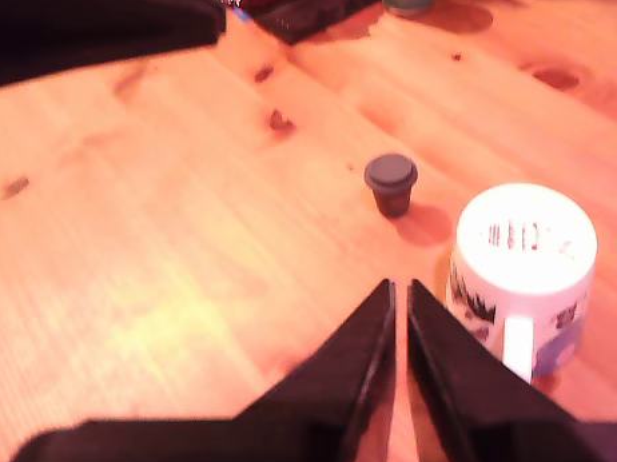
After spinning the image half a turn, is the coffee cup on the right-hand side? no
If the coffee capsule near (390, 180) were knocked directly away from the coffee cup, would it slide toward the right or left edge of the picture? left
